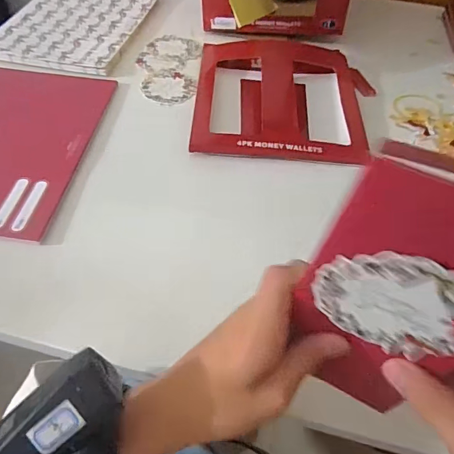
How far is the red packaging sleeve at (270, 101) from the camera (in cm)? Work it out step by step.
Endpoints: (198, 81), (374, 94)
Physical size ≈ 22.0 cm
Size in pixels = √((374 − 198)² + (94 − 81)²) = 176 px
Focal length ≈ 400 px
Depth = focal length × physical size ÷ size in pixels = 400 × 22.0 ÷ 176 = 50.0 cm
